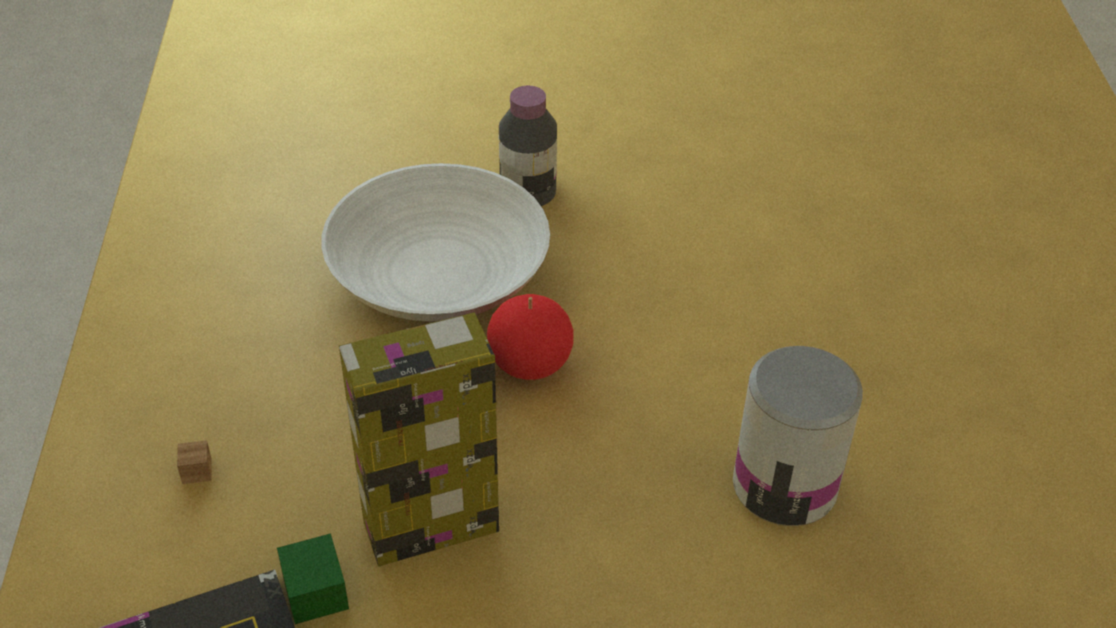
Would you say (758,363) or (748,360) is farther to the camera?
(748,360)

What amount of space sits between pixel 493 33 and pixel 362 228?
34.0 centimetres

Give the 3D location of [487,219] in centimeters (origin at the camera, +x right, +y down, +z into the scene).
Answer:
(-5.9, -8.0, 115.0)

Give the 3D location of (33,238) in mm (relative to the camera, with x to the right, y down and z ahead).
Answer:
(-827, -119, 2148)

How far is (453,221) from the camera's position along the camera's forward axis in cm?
115.6

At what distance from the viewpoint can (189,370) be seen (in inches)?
40.96

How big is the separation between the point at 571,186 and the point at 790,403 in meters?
0.394

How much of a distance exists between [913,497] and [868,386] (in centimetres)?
10.7

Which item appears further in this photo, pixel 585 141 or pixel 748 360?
pixel 585 141

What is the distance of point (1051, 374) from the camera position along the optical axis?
1050mm

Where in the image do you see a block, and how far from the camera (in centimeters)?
[194,462], 95.0 centimeters

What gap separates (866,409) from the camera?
1022 mm

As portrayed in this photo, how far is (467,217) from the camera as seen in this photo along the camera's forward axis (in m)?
1.156

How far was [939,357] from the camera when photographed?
106.2 cm

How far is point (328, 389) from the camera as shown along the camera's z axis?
1029 millimetres

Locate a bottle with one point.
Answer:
(529, 143)

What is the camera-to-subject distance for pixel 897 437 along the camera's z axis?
1003 millimetres

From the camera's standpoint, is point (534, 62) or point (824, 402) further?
point (534, 62)

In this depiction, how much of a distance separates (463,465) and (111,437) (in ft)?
0.950
